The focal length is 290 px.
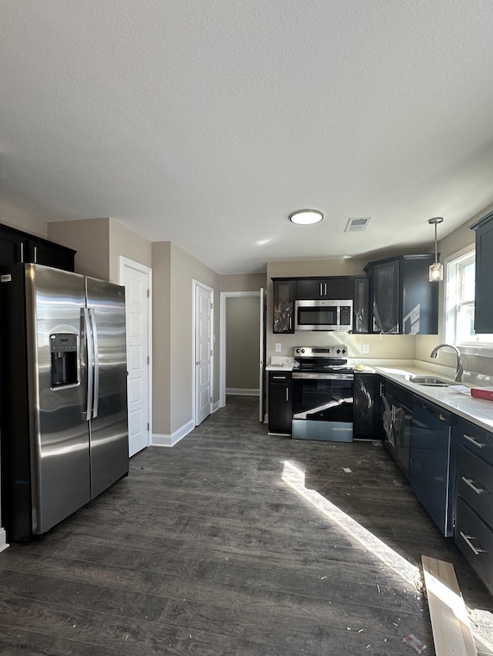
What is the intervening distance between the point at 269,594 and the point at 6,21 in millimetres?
2726

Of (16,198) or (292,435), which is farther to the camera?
(292,435)

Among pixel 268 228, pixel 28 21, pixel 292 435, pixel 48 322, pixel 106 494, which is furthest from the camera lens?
pixel 292 435

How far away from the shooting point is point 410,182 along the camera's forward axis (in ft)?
6.94

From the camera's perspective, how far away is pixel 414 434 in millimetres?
2333

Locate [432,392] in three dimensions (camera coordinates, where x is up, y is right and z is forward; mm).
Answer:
(-516, 1469, 2184)

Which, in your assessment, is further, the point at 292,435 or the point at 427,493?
the point at 292,435

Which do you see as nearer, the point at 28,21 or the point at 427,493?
the point at 28,21

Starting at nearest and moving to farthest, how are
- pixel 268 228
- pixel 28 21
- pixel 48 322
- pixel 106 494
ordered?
1. pixel 28 21
2. pixel 48 322
3. pixel 106 494
4. pixel 268 228

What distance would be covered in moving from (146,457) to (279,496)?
163 centimetres

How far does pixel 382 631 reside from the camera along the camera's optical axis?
4.06ft

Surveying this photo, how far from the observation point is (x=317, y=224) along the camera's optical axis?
296 centimetres

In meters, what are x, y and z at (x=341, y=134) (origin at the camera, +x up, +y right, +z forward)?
(1.07, 0.54, 1.64)

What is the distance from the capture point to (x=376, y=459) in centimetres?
309

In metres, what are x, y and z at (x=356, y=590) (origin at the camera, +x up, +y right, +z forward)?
(-1.42, 0.59, 1.46)

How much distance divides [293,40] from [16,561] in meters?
3.01

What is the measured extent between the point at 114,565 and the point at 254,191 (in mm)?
2690

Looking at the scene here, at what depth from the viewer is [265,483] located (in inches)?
102

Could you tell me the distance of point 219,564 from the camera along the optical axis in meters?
1.65

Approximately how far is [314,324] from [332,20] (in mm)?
3216

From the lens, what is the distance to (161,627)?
4.24 ft

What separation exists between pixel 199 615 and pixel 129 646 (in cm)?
31

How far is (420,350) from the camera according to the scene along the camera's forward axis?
388cm
